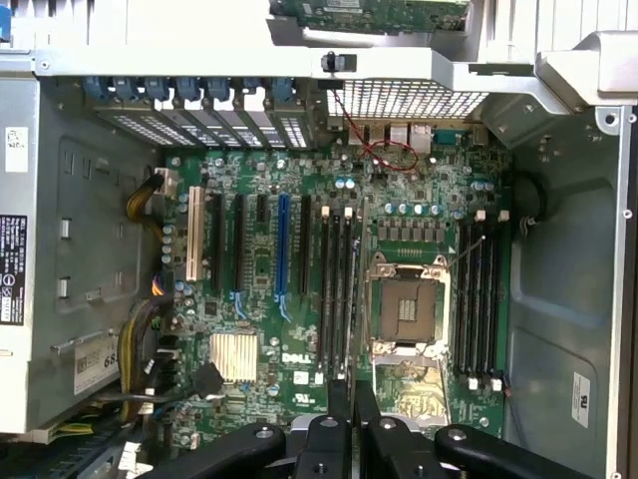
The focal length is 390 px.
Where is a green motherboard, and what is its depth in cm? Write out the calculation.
Location: (393, 17)
Opposite edges: (294, 17), (466, 17)
Span in pixels = 466 - 294 = 172 px
Physical span ≈ 14.4 cm
Distance from the camera = focal length · physical span / span in pixels = 390 · 14.4 / 172 = 32.7 cm
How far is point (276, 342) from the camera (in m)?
0.367
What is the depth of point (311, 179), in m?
0.366
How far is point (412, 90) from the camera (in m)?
0.247
